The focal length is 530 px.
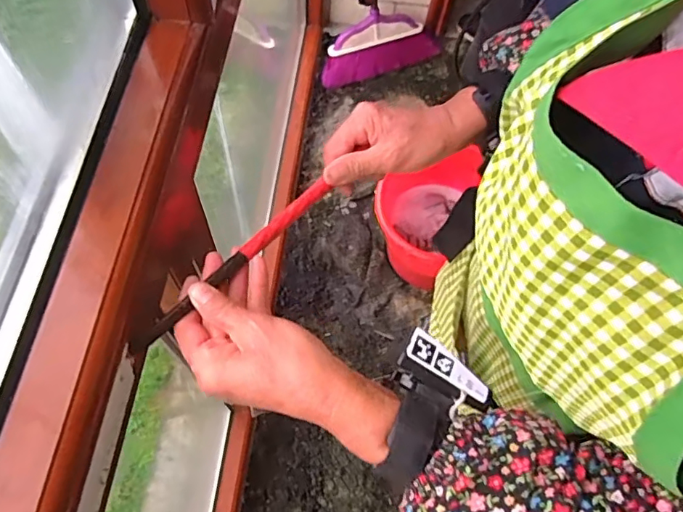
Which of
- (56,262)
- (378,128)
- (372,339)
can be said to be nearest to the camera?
(56,262)

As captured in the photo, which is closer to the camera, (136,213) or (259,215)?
(136,213)

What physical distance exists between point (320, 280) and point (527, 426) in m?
1.030

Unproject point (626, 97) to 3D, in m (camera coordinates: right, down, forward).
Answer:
(0.095, -0.053, 0.182)

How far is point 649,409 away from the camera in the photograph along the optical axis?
0.719ft

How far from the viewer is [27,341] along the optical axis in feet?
0.956

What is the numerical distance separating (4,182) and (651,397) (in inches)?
13.36

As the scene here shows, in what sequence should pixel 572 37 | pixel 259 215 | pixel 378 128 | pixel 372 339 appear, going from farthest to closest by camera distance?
pixel 259 215 > pixel 372 339 > pixel 378 128 > pixel 572 37

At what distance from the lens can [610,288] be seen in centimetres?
21.5

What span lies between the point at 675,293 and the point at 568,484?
0.141 m

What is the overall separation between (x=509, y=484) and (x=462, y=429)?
37 millimetres

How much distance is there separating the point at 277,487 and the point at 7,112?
103.2 cm

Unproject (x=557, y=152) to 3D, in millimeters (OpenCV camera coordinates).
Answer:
(77, -37, 194)

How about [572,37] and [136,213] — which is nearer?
[572,37]

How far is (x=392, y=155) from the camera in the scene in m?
0.418

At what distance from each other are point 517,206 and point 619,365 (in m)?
0.078

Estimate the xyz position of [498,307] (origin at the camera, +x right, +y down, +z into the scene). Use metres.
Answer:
(0.084, 0.028, 0.288)

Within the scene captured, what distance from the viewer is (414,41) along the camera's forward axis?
1.564 m

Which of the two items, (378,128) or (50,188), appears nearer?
(50,188)

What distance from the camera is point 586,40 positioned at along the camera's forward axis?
26.2 centimetres

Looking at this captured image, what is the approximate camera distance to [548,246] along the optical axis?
22.3 cm

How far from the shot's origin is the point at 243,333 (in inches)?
12.60

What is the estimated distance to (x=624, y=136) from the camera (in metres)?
0.179
